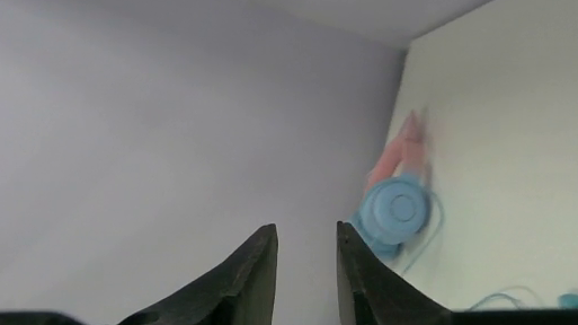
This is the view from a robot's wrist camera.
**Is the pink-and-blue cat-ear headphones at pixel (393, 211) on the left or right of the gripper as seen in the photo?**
right

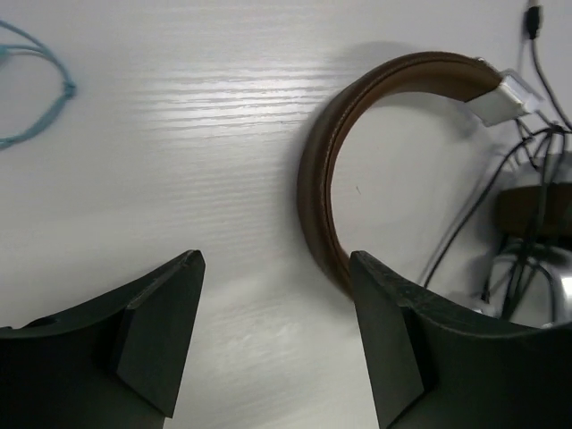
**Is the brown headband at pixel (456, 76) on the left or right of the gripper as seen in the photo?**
right

